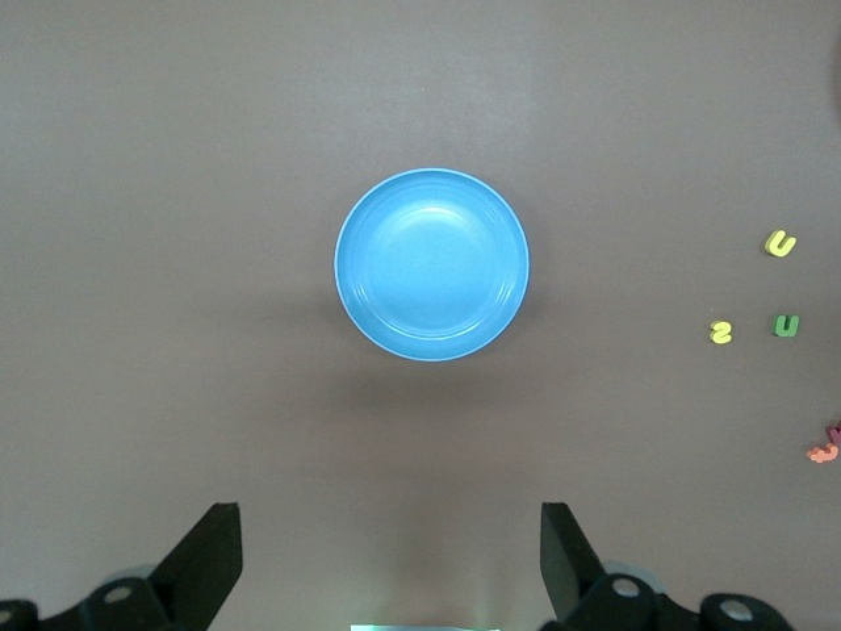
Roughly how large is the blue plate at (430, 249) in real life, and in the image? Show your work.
True span ~ 19.6 cm
Edge pixels: (335, 264), (528, 264)
Span in the image = 528 - 335 = 193 px
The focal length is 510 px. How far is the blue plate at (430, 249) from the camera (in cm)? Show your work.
Distance from the camera = focal length * true span / span in the image = 510 * 19.6 / 193 = 51.8 cm
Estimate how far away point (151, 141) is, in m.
0.508
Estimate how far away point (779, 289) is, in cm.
54.6
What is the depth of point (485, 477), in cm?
60.1
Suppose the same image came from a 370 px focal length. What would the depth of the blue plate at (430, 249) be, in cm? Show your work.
Distance from the camera = focal length * true span / span in the image = 370 * 19.6 / 193 = 37.6 cm
